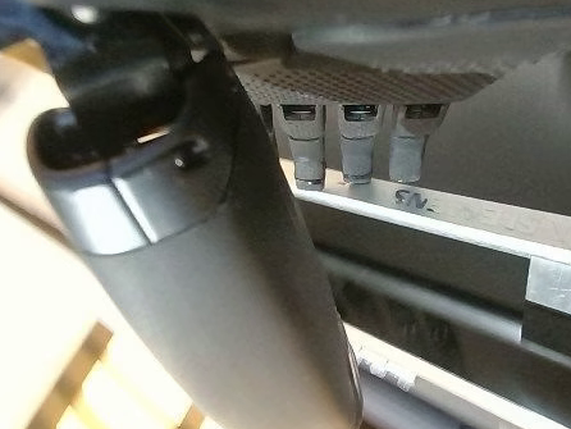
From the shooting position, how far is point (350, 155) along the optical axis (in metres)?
0.174

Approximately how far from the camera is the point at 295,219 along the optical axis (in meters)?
0.078

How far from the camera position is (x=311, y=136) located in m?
0.164

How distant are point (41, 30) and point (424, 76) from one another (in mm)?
60

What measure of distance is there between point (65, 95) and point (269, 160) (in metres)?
0.030

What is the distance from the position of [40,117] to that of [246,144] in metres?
0.034

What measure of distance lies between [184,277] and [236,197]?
1.5 centimetres

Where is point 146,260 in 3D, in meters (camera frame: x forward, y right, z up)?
(0.062, -0.021, -0.007)

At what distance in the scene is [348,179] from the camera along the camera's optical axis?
0.180m

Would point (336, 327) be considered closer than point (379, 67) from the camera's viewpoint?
No

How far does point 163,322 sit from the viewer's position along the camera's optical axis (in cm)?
7.0

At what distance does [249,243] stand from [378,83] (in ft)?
0.134

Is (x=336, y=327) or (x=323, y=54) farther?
(x=336, y=327)

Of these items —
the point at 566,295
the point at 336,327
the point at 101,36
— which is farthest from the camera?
the point at 566,295

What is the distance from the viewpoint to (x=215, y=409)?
0.089 m

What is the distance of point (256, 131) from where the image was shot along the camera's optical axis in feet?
0.221

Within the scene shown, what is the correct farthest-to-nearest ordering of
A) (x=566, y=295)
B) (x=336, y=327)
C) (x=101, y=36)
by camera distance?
(x=566, y=295) > (x=336, y=327) > (x=101, y=36)

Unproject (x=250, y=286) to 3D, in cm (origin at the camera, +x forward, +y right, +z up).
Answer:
(6.9, -0.6, -1.3)

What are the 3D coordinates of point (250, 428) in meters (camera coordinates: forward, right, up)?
(0.094, -0.009, -0.054)

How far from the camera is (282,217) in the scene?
7.3cm

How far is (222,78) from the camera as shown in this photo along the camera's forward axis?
6.3cm

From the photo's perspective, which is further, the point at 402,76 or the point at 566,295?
the point at 566,295
